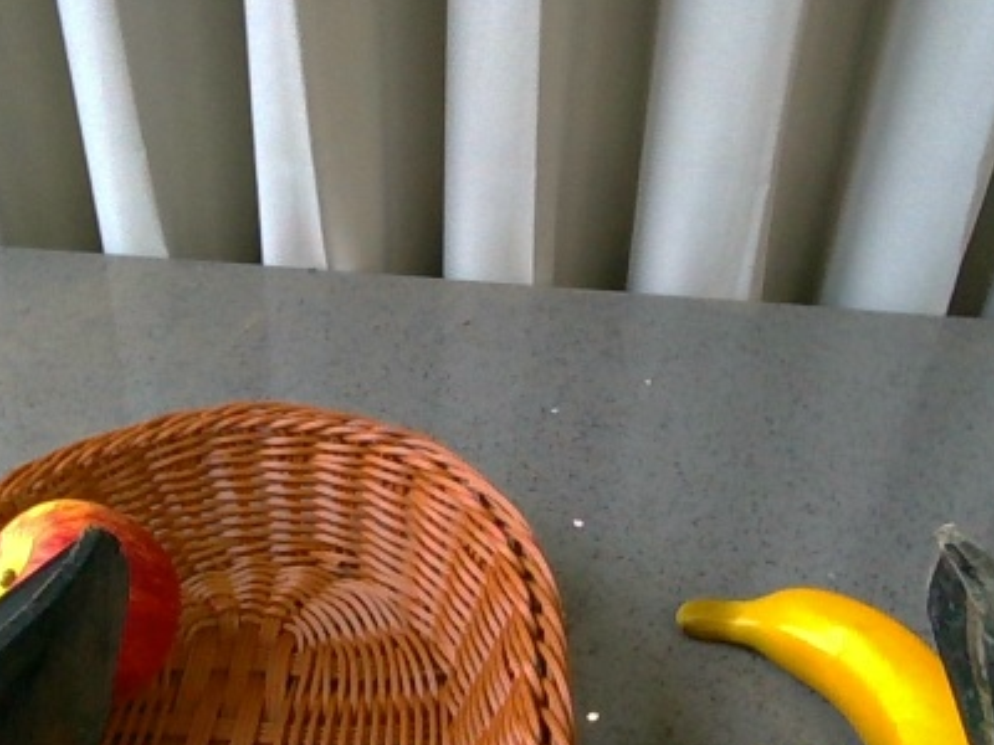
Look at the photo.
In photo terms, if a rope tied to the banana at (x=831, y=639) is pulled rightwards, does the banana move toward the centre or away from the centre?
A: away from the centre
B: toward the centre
A
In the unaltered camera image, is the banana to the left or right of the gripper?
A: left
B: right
B
